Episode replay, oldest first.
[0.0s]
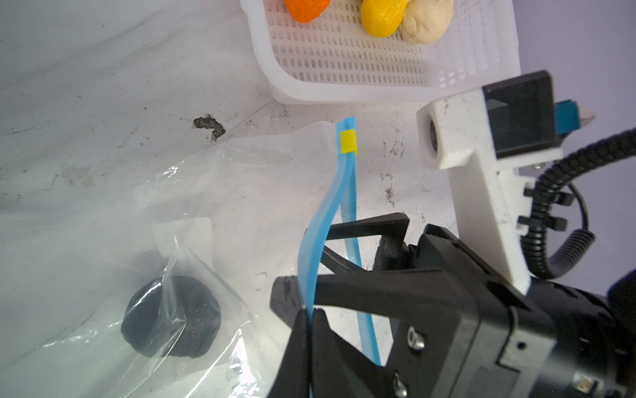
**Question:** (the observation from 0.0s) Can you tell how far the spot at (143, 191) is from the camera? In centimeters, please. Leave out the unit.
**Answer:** 21.8

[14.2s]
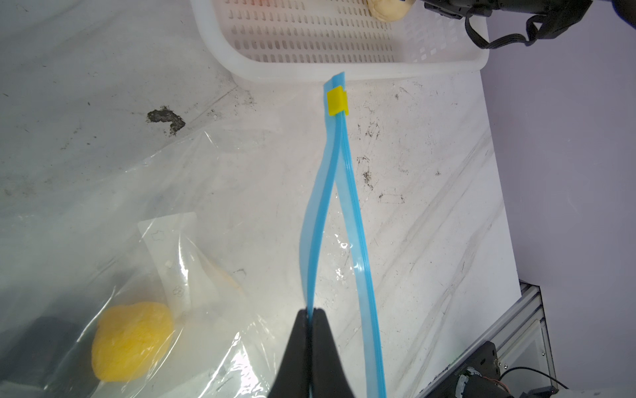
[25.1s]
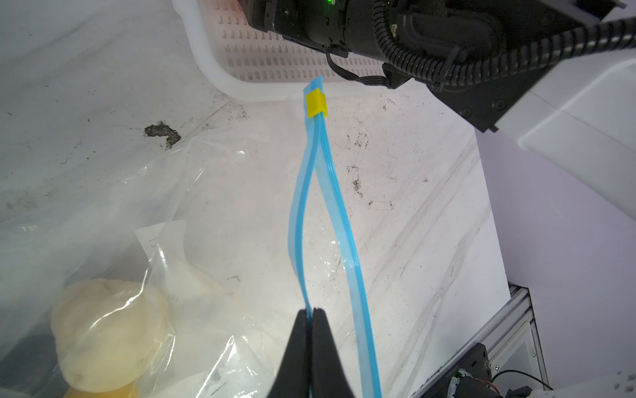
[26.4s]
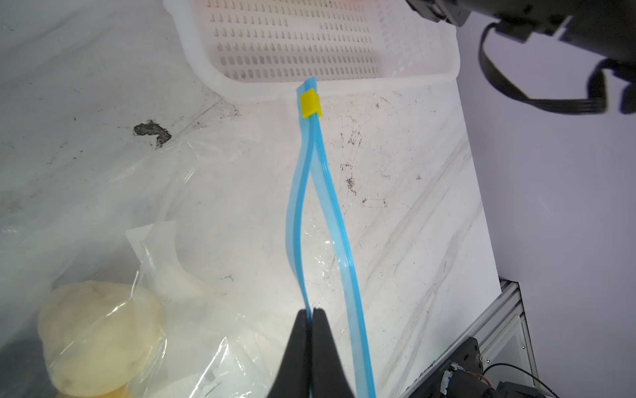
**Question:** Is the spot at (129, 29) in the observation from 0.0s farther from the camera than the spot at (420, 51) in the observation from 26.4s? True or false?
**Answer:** false

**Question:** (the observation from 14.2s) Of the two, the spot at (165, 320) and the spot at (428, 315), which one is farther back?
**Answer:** spot at (428, 315)

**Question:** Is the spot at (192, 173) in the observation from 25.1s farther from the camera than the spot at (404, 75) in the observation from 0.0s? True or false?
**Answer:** false

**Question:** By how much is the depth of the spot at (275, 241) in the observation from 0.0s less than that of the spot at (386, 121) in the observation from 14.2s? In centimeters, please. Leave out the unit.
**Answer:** 8.6

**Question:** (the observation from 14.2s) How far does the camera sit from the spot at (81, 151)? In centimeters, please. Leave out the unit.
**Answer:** 19.6

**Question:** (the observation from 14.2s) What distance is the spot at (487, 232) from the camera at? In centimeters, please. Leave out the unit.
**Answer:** 45.3

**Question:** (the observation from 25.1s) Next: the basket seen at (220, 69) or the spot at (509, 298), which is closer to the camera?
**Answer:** basket seen at (220, 69)

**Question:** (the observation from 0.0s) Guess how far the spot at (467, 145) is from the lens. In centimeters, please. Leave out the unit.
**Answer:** 9.9

